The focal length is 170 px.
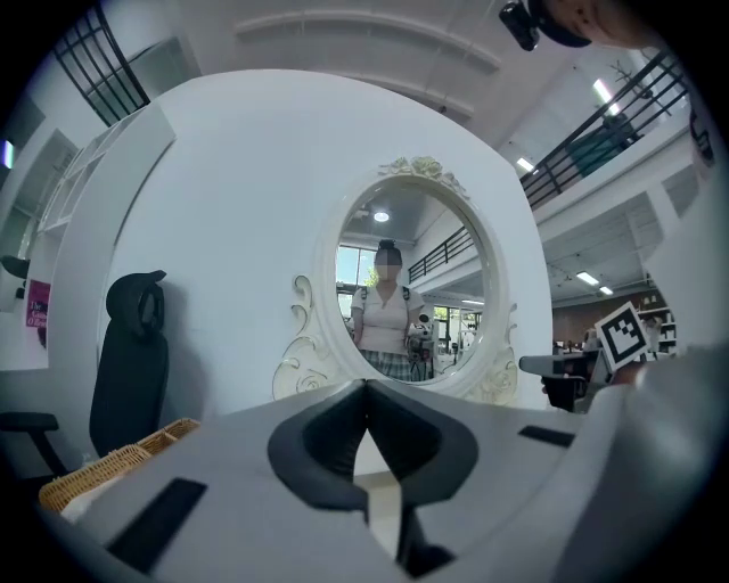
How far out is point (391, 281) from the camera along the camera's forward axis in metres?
0.444

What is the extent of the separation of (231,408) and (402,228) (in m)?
0.677

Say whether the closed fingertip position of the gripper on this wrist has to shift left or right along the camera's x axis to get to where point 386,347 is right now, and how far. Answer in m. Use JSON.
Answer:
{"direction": "right", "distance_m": 0.048}

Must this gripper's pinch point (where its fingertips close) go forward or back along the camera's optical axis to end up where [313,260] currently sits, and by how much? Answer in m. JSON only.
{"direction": "forward", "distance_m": 0.275}

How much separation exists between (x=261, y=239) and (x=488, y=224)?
2.251 ft

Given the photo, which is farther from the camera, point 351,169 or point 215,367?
point 351,169

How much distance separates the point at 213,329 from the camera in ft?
1.153

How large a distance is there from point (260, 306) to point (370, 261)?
0.297 metres

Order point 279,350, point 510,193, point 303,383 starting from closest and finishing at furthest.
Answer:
1. point 303,383
2. point 279,350
3. point 510,193

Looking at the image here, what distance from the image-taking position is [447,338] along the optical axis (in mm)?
434

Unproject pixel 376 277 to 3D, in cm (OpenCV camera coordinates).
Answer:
(3.3, -3.9, 43.6)

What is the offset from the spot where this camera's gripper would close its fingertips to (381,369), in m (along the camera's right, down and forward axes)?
(0.033, 0.126, 0.270)

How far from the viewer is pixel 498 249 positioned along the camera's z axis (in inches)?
18.17

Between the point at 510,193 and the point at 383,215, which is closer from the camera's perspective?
the point at 383,215

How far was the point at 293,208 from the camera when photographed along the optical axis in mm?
425

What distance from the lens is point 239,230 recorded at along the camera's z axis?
39.9 centimetres

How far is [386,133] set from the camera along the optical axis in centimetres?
52.3

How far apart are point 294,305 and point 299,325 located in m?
0.042

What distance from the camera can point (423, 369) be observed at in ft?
1.318

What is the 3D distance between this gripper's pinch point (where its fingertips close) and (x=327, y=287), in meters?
0.275

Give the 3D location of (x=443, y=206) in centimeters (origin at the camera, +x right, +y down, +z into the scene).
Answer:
(26.6, -28.6, 50.7)

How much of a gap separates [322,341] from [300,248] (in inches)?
9.08

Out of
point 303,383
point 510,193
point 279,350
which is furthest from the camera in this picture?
point 510,193

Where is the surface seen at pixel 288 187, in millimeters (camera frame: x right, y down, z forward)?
(-219, -310, 436)

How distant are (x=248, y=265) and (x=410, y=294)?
1.402ft

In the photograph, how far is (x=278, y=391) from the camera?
1.030ft

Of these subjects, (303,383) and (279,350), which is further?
(279,350)
